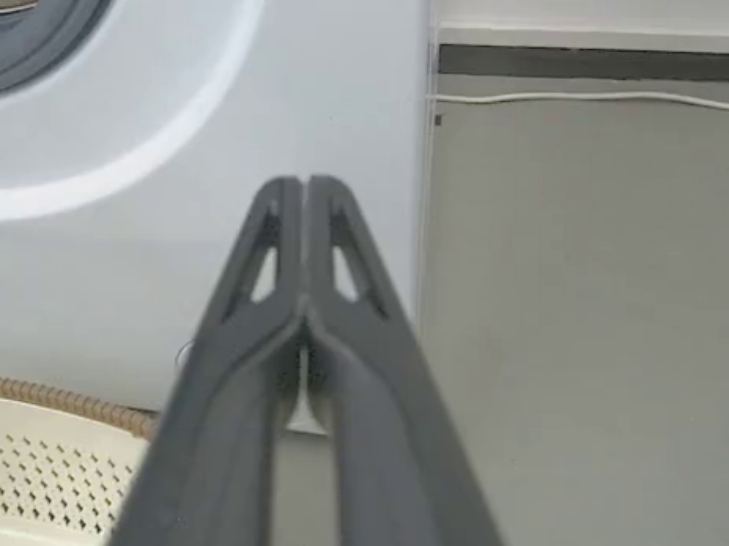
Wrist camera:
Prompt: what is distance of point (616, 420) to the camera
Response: Around 64.9 centimeters.

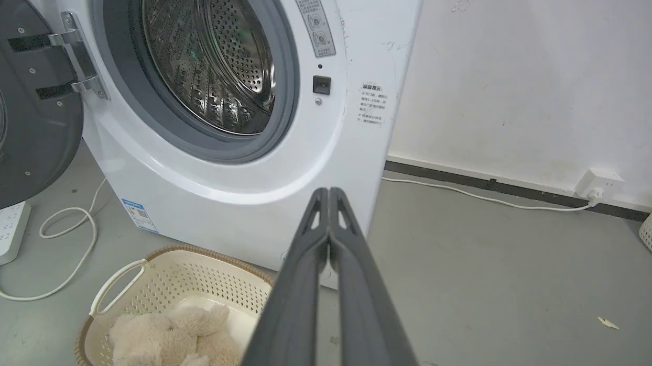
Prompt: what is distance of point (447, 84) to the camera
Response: Around 74.7 centimeters.

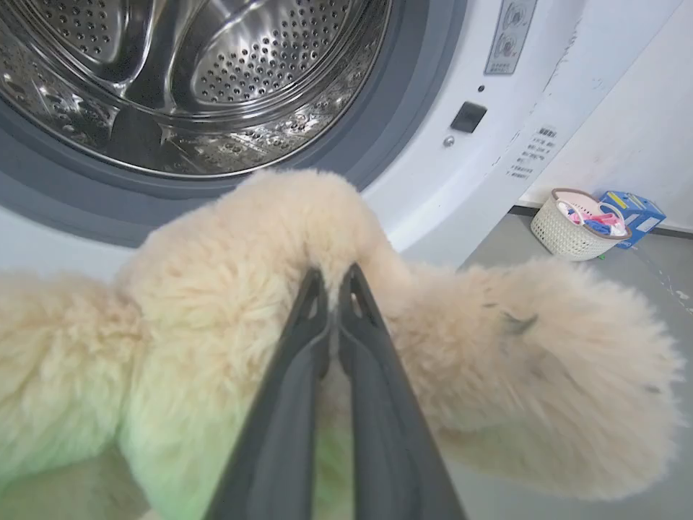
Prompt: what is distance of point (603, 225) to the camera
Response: Around 121.7 centimeters.

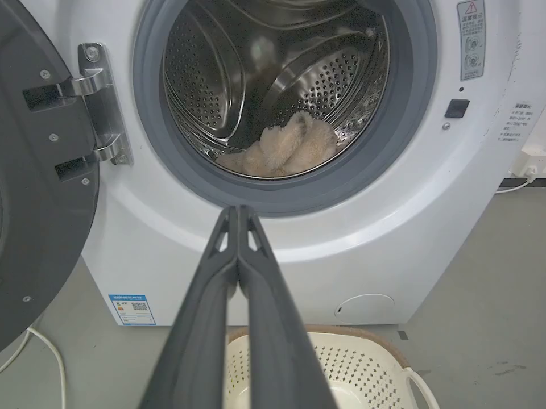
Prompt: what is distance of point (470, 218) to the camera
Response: Around 42.7 centimeters.

